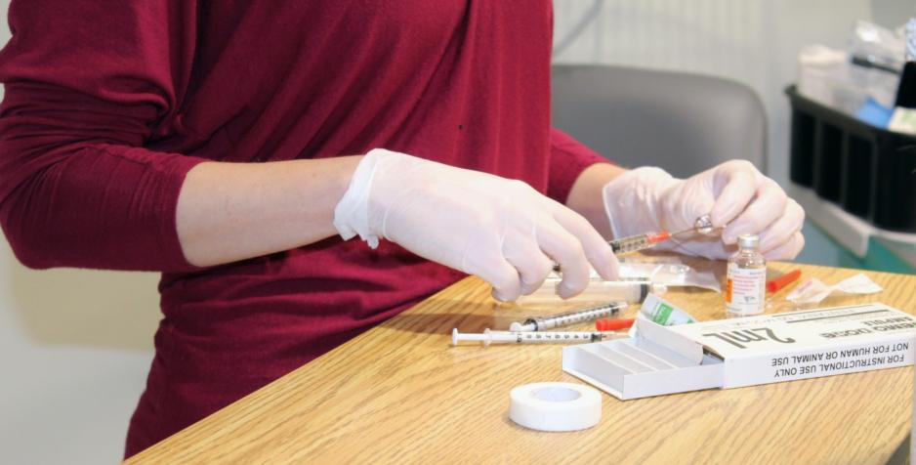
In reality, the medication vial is 0.025 m wide.
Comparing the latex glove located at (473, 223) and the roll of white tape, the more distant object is the latex glove.
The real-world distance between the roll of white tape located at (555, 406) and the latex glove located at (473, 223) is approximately 0.169 m.
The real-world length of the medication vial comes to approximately 0.052 m.
